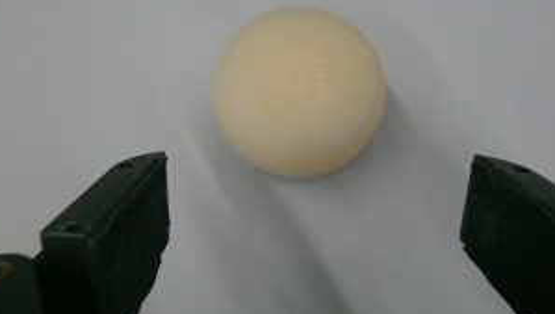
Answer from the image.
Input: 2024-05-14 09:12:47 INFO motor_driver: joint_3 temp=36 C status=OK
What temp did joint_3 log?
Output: Joint_3 logged 36 C.
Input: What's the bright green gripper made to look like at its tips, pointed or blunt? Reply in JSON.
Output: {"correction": "the gripper is black or very dark, not bright green", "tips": "blunt"}
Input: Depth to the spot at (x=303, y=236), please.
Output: 163 mm.
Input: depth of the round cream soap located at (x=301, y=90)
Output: 144 mm.
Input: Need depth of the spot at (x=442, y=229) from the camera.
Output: 165 mm.
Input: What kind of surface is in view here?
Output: It's a plain, smooth, pale grey or white surface.
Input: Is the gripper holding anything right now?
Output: No, the jaws are open with nothing between them.
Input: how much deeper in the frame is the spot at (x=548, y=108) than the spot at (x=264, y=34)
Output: 29 mm.
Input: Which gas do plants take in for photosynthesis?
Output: Plants take in carbon dioxide for photosynthesis.
